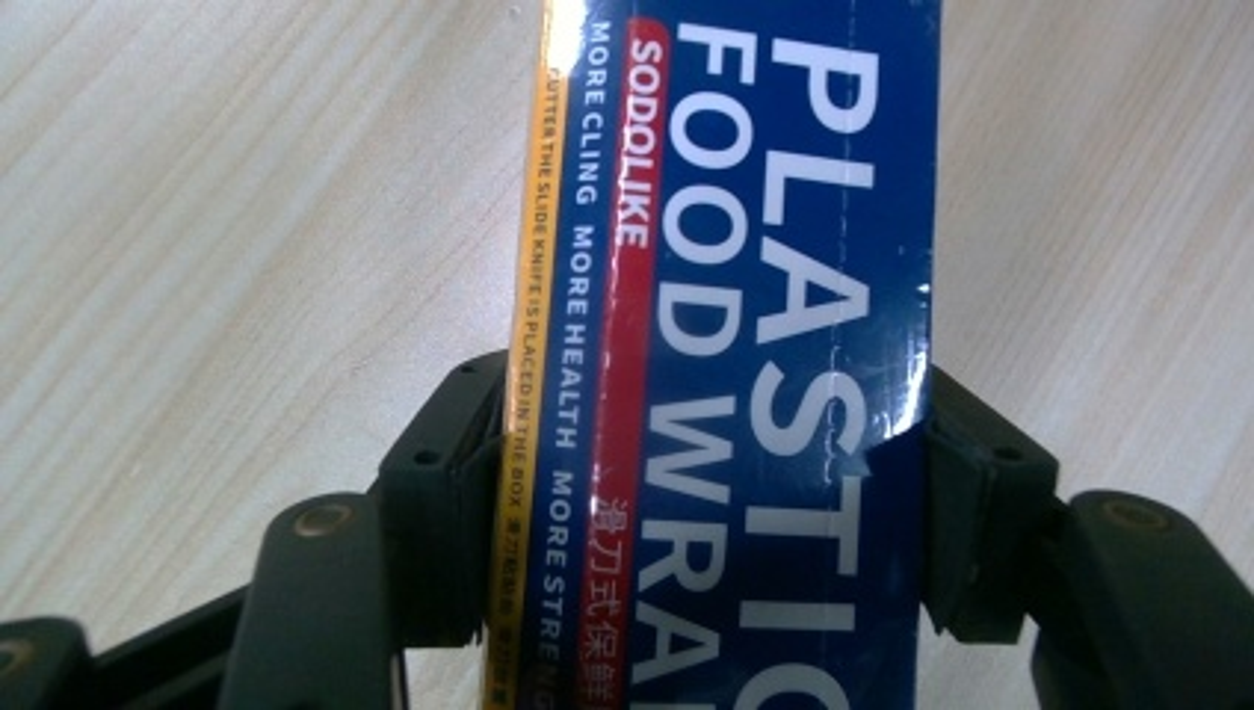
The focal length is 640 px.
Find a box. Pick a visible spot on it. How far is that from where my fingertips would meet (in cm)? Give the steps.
Where the fingertips would meet: at (682, 397), depth ≈ 11.4 cm
Box: at (708, 554), depth ≈ 6.5 cm
Ahead = object depth - fingertip depth = 6.5 - 11.4 = -4.9 cm
Right of the fingertips ≈ -0.1 cm
Down from the fingertips ≈ 1.3 cm
Total distance = √(ahead² + right² + down²) = √((-4.9)² + (-0.1)² + 1.3²) = 5.1 cm
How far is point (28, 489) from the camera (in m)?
0.123
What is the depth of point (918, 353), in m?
0.067
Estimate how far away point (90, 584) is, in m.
0.122
